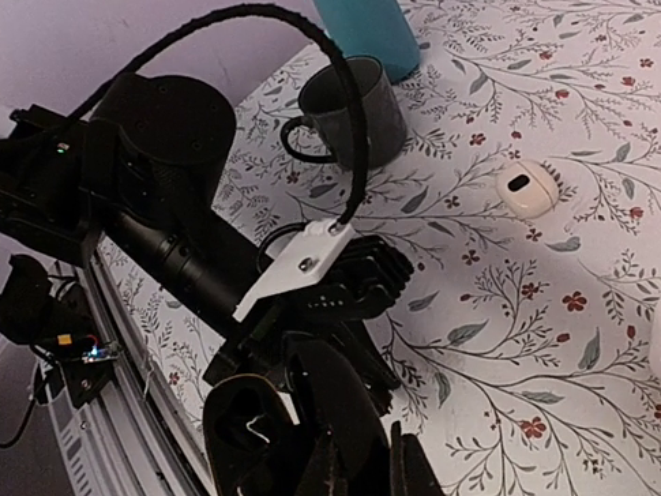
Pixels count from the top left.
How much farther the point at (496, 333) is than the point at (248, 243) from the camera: 4.6 centimetres.
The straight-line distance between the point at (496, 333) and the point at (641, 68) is 32.6 centimetres.
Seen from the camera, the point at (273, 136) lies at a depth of 58.7 centimetres.
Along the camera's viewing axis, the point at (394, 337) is 35.4 centimetres out.
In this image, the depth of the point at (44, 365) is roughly 54.2 centimetres.
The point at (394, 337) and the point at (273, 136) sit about 33.9 centimetres from each other.
